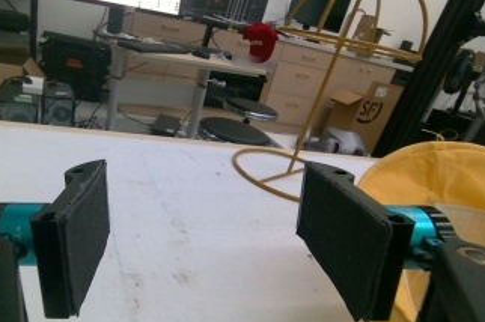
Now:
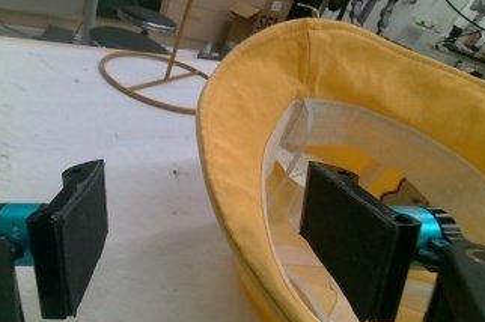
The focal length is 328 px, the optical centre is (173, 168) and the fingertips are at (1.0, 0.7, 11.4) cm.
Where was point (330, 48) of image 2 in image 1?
[457, 164]
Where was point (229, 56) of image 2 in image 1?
[368, 171]
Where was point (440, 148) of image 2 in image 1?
out of view
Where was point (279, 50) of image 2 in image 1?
[409, 165]
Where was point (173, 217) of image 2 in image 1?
[315, 293]
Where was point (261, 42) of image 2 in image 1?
[393, 161]
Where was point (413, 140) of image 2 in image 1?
out of view
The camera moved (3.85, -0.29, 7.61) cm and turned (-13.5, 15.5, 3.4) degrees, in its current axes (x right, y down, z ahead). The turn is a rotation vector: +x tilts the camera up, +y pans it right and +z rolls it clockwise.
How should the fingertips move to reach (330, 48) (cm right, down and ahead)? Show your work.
In image 1: (457, 164)
Lens distortion: small
Without the rotation = (457, 164) rotated by (13.5, -15.5, -3.4) degrees = (332, 80)
Disparity in y = 80 − 48 = 32 px
Pixels from centre = 80 − 168 = -88 px
Depth = (focal length × move down − pixels from centre × move ahead) / disparity = (328 × (-0.29) − (-88) × 7.61) / 32 = (-95.12 − (-669.68)) / 32 = 574.56 / 32 = 18.0 cm
Right of the camera = (x − centre x) × depth / focal length = (330 − 173) × 18.0 / 328 = 8.6 cm
Down from the camera = (y − centre y) × depth / focal length = (48 − 168) × 18.0 / 328 = -6.6 cm
From the fingertips = (right, down, depth) − fingertips = (8.6, -6.6, 18.0) − (1.0, 0.7, 11.4) = (7.6, -7.3, 6.6) cm
Would closing now pinch that exact spot? no
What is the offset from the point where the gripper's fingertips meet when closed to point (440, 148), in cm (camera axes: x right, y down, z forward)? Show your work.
In image 1: out of view, so can't triangulate
Depth by eye ≈ 19.0 cm
Right of the camera ≈ 15.7 cm
Down from the camera ≈ -1.2 cm
From the fingertips = (right, down, depth) − fingertips = (15.7, -1.2, 19.0) − (1.0, 0.7, 11.4) = (14.7, -1.9, 7.6) cm
Would closing now pinch that exact spot? no
